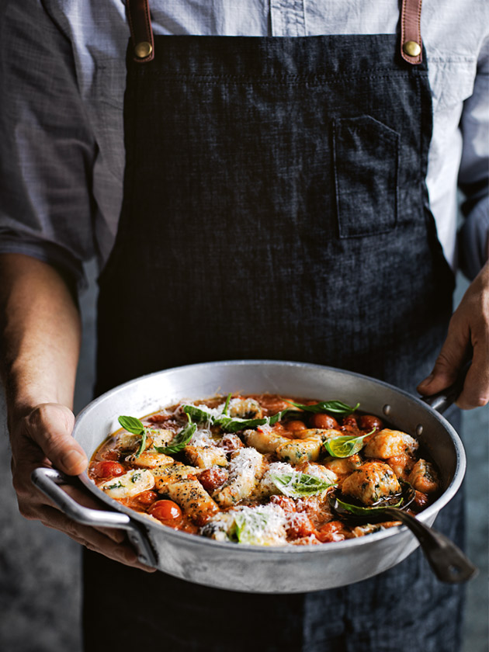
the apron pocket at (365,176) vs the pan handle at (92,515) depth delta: 30.5 cm
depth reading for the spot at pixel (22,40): 91.2 cm
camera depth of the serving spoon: 63.6 cm
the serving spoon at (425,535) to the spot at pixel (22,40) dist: 62.7 cm
